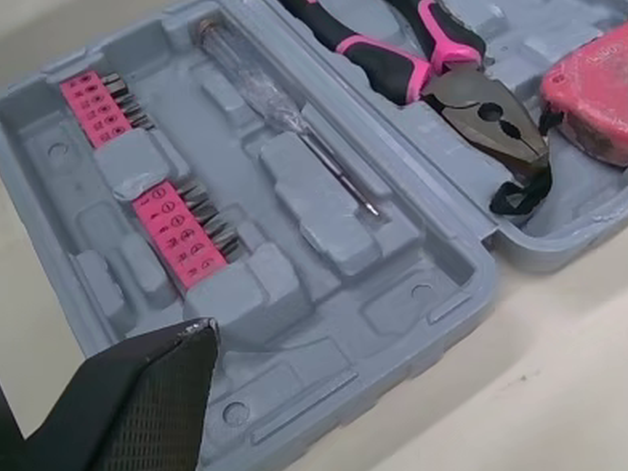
nearer the camera? the surface at (322,332) or the surface at (193,173)
surface at (322,332)
Is the surface at (199,63) or is the surface at (434,260) the farther one from the camera?
surface at (199,63)
how far away is the surface at (169,231) from the camera in this shot
Report lengths in cm. Just the number.
22.4
